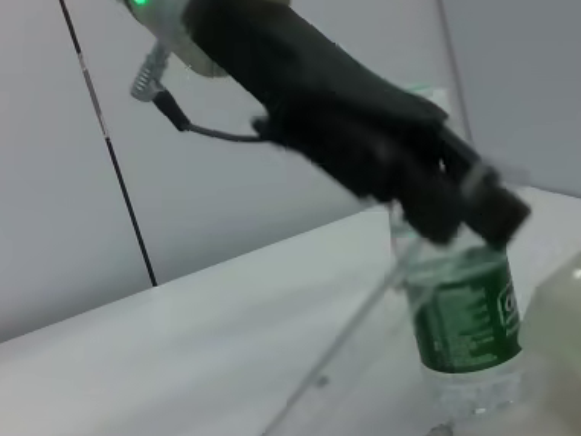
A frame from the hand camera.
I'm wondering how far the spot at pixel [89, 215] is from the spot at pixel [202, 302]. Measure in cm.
16.0 centimetres
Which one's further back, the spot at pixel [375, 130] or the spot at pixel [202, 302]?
The spot at pixel [202, 302]
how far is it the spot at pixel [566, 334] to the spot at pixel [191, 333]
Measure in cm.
33.7 centimetres
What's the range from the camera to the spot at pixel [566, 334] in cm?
49.1 centimetres
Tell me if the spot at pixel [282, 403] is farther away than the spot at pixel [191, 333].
Nope
